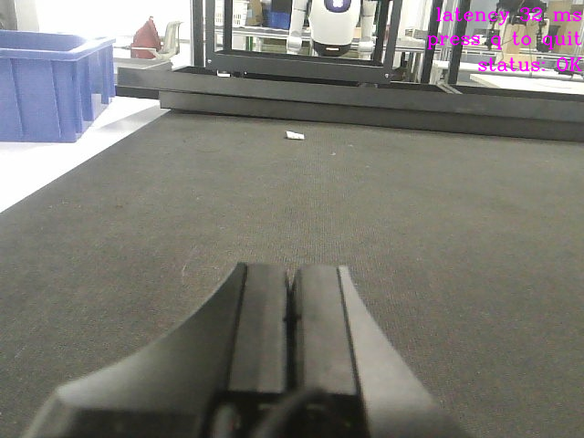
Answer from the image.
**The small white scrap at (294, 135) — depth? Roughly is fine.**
roughly 838mm

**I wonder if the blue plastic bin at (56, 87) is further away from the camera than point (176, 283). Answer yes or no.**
yes

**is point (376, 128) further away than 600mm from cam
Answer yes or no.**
yes

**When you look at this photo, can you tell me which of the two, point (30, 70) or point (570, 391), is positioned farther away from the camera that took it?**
point (30, 70)

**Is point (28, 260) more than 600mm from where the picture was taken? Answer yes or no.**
no

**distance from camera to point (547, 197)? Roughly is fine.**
roughly 634mm

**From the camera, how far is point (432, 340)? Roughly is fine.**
roughly 329mm

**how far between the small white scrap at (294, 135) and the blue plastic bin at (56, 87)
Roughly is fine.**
roughly 426mm

